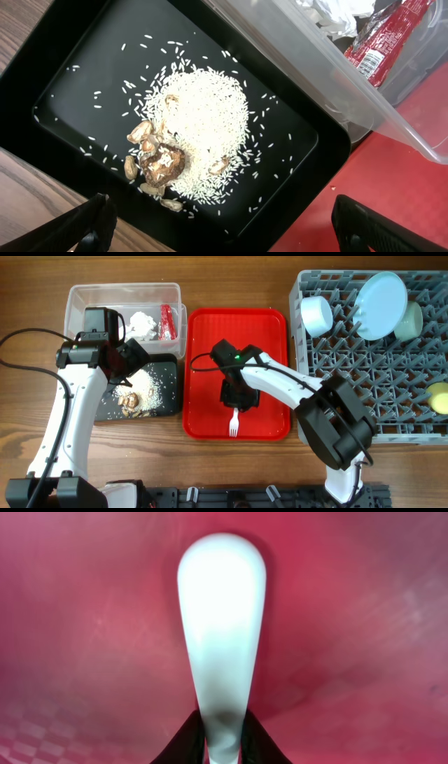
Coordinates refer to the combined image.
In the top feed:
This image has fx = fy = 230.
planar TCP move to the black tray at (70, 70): 141 mm to the left and 28 mm up.
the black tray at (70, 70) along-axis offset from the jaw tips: 137 mm.
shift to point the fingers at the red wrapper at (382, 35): 153 mm to the right and 56 mm up.
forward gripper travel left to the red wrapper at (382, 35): 164 mm.
